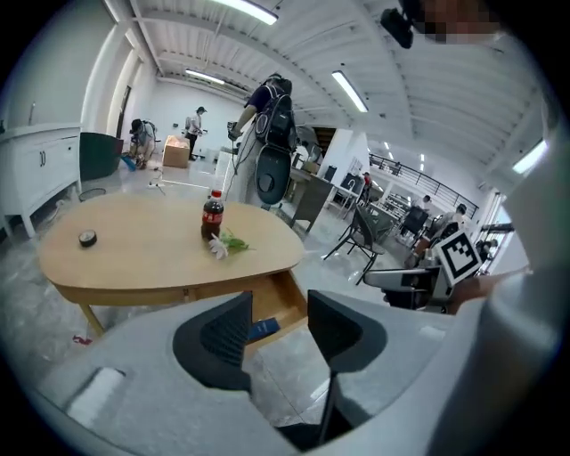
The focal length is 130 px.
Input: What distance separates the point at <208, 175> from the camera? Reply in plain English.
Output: I'd estimate 2.78 meters.
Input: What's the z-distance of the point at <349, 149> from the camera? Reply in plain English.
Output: That's 3.67 meters.
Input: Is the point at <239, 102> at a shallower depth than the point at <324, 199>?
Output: no
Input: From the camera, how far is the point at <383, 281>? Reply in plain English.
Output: It's 0.15 meters away.
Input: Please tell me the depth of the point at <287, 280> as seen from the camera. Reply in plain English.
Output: Roughly 0.48 meters from the viewpoint.
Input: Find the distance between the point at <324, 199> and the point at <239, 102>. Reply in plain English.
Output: Looks like 5.17 meters.
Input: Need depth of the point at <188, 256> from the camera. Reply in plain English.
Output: Around 0.32 meters.
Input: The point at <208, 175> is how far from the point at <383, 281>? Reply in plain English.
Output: Somewhere around 3.43 meters.
